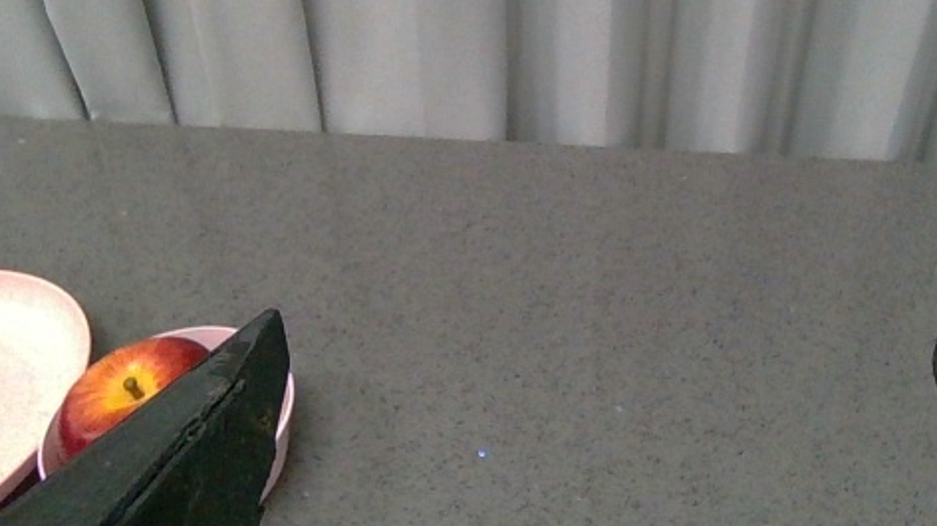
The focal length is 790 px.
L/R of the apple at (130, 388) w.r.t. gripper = left
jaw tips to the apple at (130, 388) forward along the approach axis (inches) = 7.3
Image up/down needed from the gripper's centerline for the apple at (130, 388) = down
